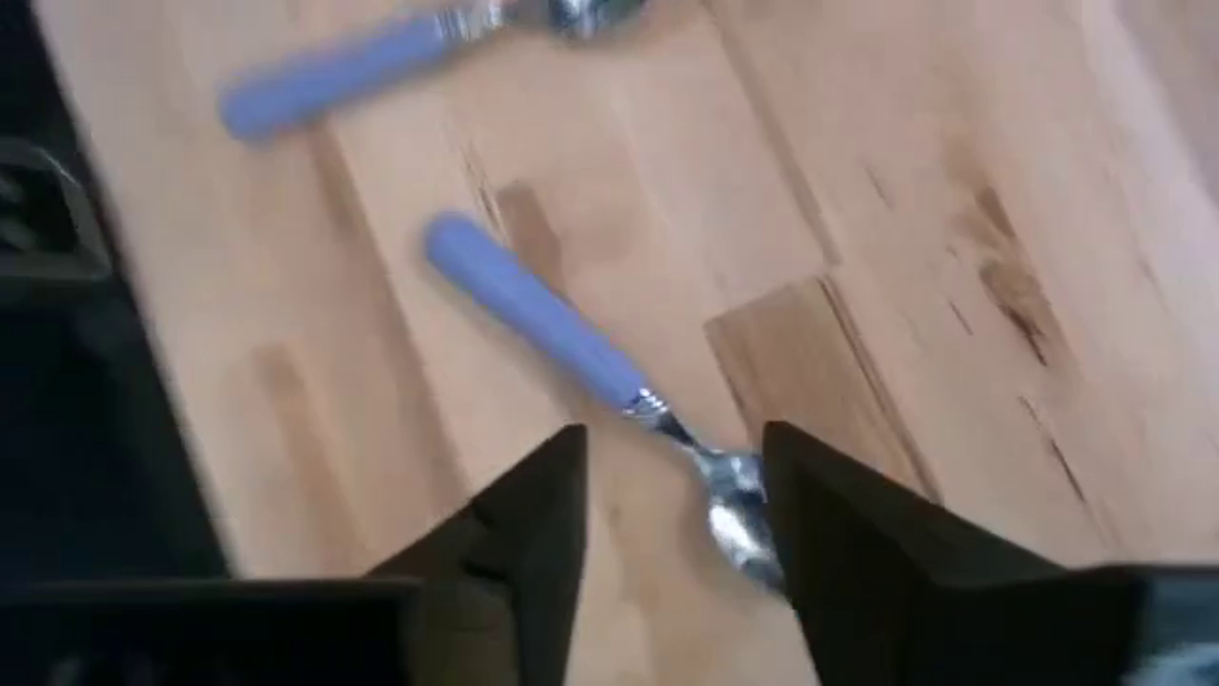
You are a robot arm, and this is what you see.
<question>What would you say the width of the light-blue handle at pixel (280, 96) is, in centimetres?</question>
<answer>1.6 cm.</answer>
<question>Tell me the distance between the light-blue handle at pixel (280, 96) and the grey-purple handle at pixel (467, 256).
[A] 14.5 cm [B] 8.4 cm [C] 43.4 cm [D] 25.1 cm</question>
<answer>[B]</answer>
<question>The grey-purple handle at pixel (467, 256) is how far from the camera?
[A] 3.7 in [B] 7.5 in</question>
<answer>[B]</answer>
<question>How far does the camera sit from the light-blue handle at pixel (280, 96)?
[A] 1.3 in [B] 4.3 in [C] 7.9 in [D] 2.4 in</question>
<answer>[C]</answer>
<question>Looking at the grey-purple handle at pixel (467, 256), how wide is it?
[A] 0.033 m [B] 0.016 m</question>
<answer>[B]</answer>
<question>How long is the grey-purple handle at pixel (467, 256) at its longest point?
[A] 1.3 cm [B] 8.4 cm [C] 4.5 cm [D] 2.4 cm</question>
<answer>[B]</answer>
